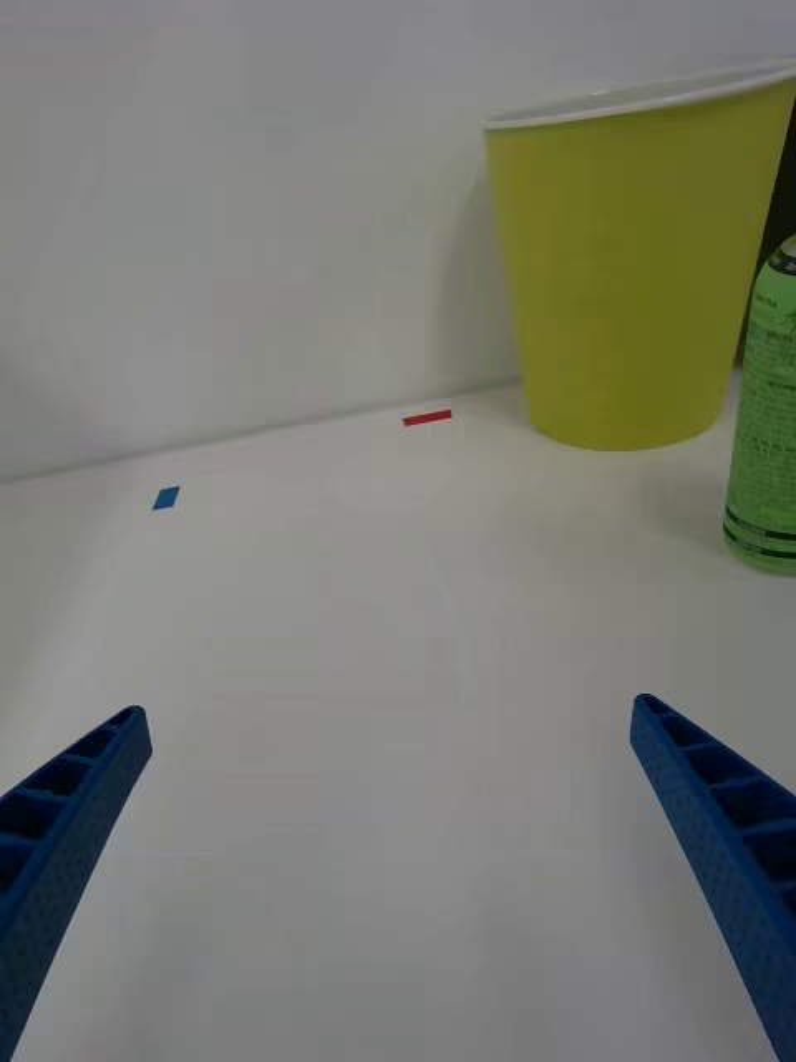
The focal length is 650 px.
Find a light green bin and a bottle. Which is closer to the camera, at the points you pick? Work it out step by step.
Light green bin: at (632, 266), depth ~ 41.3 cm
Bottle: at (766, 415), depth ~ 32.0 cm
Comparison: 32.0 < 41.3
Answer: bottle
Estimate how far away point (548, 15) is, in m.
0.486
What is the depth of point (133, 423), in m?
0.635
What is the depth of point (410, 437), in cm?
58.3
